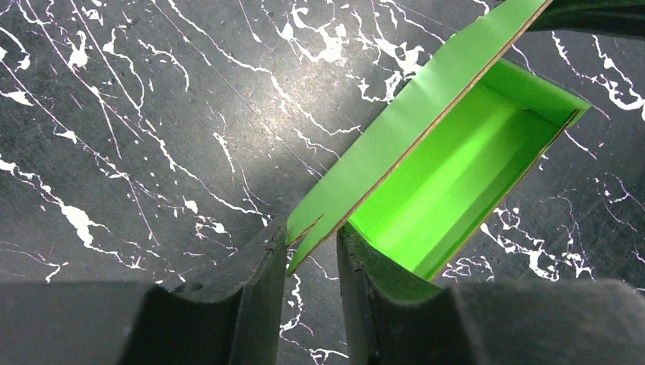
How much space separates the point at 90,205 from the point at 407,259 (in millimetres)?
202

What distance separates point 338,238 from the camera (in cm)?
14.1

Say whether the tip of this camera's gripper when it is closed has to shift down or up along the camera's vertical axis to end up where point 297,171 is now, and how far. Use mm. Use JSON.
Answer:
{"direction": "up", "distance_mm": 27}

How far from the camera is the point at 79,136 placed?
197mm

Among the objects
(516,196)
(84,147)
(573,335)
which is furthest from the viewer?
(516,196)

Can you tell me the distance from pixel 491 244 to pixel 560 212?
5.7 centimetres

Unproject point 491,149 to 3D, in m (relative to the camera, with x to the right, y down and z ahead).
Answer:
(0.113, -0.023, 0.212)

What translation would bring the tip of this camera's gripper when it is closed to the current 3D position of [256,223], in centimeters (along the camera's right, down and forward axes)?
(-3.6, 0.7, 6.4)

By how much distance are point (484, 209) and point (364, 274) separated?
15.9 cm

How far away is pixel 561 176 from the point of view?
23.5 centimetres

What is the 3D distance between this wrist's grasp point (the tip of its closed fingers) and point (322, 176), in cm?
7.1

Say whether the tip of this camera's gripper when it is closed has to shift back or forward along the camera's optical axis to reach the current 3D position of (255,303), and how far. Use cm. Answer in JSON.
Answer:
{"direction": "back", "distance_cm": 7.4}

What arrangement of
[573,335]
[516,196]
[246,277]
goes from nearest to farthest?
1. [573,335]
2. [246,277]
3. [516,196]

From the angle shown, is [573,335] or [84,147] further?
[84,147]

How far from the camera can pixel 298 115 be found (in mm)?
210

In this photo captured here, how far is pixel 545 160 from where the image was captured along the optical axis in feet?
0.764

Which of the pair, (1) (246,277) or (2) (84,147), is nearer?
(1) (246,277)

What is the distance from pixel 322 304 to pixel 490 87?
0.597 ft

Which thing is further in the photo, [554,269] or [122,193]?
[554,269]

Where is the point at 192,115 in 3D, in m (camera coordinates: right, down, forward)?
(-0.077, -0.044, 0.203)

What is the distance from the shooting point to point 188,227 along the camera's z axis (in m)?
0.209

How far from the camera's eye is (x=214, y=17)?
0.199 metres

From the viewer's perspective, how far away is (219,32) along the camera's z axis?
20.1cm

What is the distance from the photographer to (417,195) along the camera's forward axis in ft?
0.702

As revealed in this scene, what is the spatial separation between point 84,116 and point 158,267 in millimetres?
102

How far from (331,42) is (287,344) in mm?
201

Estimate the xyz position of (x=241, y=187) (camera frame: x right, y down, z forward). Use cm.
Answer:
(-4.8, 0.1, 21.0)
